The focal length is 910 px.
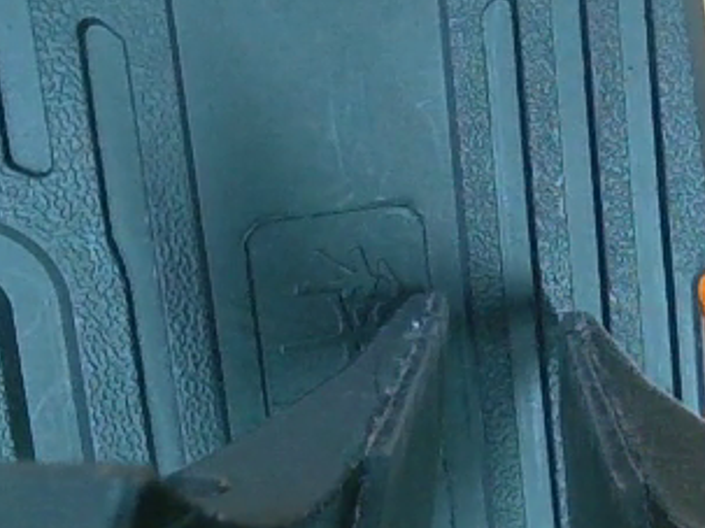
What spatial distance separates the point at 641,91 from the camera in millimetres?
146

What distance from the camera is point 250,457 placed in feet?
0.282

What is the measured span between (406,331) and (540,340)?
0.034 m

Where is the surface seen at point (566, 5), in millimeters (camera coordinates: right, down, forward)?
(34, -42, 142)

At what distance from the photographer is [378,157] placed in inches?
5.56

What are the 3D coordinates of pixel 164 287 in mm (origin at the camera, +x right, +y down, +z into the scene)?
(-27, 3, 139)

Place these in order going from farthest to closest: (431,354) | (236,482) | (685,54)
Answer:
(685,54), (431,354), (236,482)

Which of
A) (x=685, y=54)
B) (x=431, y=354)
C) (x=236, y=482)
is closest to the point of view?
(x=236, y=482)

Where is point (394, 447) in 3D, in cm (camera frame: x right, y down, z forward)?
(0.4, 1.8, 9.0)

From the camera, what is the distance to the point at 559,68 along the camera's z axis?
0.470 feet

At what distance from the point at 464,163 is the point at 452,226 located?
0.010 m

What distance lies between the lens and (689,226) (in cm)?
15.2

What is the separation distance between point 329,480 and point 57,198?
75 millimetres

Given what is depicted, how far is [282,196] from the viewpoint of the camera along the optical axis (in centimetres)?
14.0

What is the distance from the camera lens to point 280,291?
0.142m

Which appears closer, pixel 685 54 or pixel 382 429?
pixel 382 429

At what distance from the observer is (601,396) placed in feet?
0.328

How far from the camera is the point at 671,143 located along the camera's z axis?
0.489 feet

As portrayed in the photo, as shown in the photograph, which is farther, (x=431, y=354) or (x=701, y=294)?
(x=701, y=294)

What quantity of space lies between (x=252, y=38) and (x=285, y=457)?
72mm

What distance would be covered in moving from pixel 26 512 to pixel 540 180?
0.395 feet

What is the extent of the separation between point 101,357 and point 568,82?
0.271 feet

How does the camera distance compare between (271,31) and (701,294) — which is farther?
(701,294)
